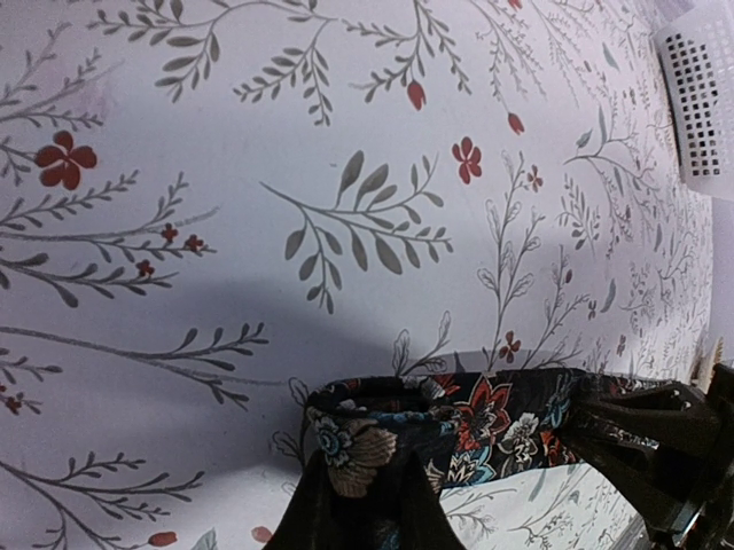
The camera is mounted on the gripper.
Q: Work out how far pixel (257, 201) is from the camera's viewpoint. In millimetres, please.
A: 97
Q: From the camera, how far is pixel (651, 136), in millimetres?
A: 272
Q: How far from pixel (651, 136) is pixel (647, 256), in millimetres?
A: 113
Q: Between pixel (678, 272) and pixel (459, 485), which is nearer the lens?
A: pixel (459, 485)
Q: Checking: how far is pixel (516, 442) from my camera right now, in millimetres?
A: 149
